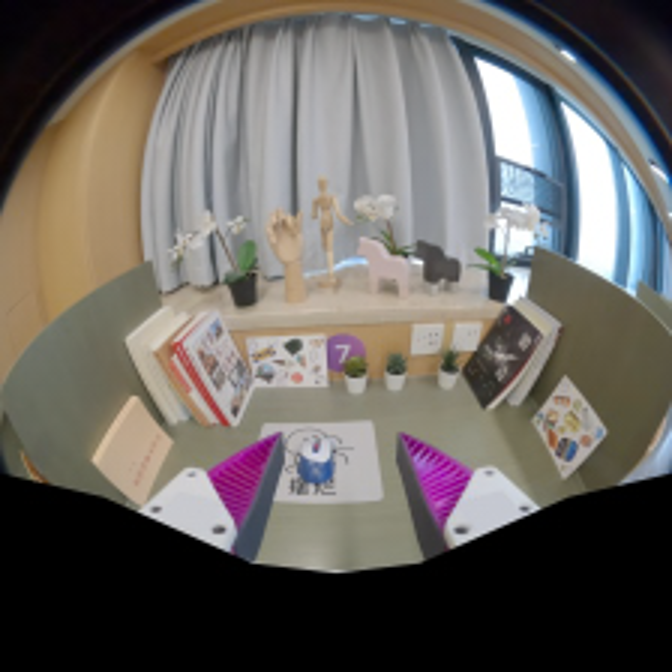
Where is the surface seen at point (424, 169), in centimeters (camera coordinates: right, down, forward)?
(32.7, -61.6, 79.5)

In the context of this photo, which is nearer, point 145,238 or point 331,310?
point 331,310

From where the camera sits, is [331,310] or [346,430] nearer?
[346,430]

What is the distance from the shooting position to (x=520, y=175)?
2.882ft

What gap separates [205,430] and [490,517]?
65.0 centimetres

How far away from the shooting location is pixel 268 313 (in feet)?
2.080

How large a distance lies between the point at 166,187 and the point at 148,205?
0.101m

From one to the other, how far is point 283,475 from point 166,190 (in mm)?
1032

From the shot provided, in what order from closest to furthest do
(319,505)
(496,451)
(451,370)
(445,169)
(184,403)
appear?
(319,505), (496,451), (184,403), (451,370), (445,169)

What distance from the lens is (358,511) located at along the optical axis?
0.386m

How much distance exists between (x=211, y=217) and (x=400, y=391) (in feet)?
2.132

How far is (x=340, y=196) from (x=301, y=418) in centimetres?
74.6

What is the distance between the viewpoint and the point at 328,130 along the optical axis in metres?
0.731

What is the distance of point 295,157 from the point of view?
779 millimetres

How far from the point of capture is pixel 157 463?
43.9 cm

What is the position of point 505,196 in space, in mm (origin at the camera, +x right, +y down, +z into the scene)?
(829, -681, 947)

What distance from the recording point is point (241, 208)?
876 mm

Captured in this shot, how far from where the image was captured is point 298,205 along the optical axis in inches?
33.02

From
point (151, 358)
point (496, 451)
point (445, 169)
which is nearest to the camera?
point (496, 451)

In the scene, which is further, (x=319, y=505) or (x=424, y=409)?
(x=424, y=409)

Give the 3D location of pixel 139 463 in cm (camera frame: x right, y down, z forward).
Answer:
(-42.7, 27.8, 38.7)

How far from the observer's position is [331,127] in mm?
725

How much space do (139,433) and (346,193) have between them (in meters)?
0.962
